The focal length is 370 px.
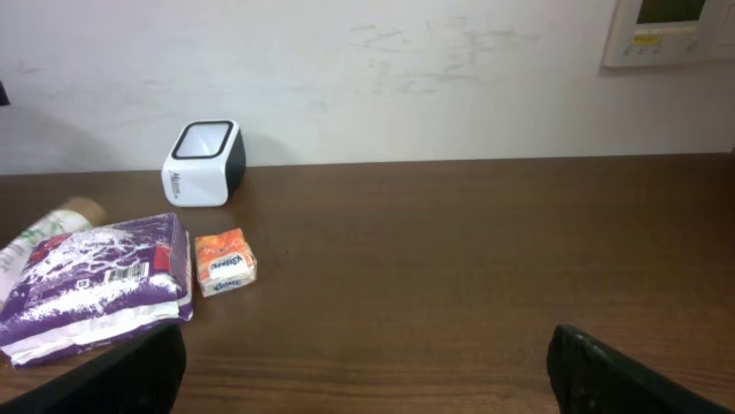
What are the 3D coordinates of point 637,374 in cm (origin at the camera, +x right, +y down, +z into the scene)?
(5.0, 3.1, 6.7)

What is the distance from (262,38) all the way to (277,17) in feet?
0.123

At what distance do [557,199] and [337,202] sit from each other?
29.6 centimetres

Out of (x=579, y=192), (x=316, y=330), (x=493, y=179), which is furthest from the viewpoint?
(x=493, y=179)

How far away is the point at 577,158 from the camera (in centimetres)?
60.9

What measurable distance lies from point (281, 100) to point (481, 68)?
31.2 centimetres

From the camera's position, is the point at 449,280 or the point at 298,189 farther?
the point at 298,189

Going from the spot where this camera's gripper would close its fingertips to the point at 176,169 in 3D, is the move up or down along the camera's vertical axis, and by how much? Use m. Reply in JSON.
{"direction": "up", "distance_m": 0.084}

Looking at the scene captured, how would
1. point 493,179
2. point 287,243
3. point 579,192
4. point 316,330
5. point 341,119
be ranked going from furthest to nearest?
1. point 341,119
2. point 493,179
3. point 579,192
4. point 287,243
5. point 316,330

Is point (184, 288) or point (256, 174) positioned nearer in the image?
point (184, 288)

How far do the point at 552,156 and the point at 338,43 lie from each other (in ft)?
1.294

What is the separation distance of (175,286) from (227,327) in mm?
57

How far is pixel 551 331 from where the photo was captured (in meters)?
0.305

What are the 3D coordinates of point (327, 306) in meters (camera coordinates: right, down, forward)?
(-0.033, 0.093, 0.343)

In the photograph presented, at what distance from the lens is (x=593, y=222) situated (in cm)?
44.4

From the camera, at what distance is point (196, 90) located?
59.0cm

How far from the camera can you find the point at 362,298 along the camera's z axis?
350 millimetres

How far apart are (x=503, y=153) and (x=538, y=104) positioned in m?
0.092

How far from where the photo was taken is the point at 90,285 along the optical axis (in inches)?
11.65

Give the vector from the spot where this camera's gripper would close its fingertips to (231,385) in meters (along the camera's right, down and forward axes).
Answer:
(-0.099, 0.100, 0.182)

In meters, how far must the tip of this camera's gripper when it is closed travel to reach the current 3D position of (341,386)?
0.202

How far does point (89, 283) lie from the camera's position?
0.976ft

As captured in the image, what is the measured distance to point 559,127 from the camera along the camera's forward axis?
595 mm

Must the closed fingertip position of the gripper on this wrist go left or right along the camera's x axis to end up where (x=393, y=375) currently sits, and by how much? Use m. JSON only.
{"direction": "right", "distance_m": 0.022}

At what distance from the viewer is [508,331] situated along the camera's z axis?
308mm

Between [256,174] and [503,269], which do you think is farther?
[256,174]

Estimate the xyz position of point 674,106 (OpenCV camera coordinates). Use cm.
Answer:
(48.0, -15.3, 57.0)
